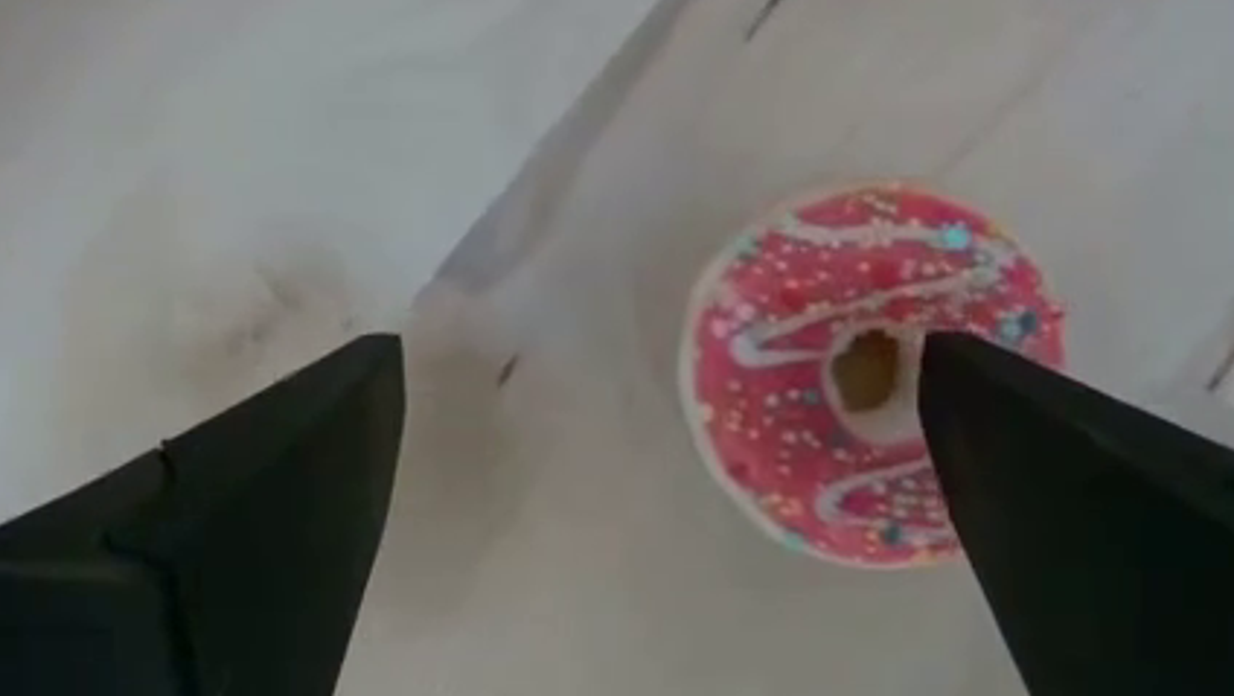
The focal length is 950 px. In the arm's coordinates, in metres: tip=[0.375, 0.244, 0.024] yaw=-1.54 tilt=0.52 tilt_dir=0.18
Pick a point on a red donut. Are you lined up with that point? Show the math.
Red donut: pixel (868, 374)
Where the gripper would land: (670, 378)
Gap right in the picture ≈ 0.027 m
Gap up in the picture ≈ 0.000 m
Picture right, in the arm's axes = (cos(yaw), sin(yaw)) = (cos(-1.54), sin(-1.54)) = (0.031, -1.000)
Picture up, in the arm's axes = (-sin(yaw), cos(yaw)) = (1.000, 0.031)
Move = gap right × picture right + gap up × picture up = 0.027 × (0.031, -1.000) + 0.000 × (1.000, 0.031) = (0.001, -0.027) m
Goal = tip + move = (0.375, 0.244) + (0.001, -0.027) = (0.376, 0.217) m
Length of the move = √(0.001² + (-0.027)²) = 0.027 m
Lined up (within 0.02 m)? 0.027 ≥ 0.02, so no
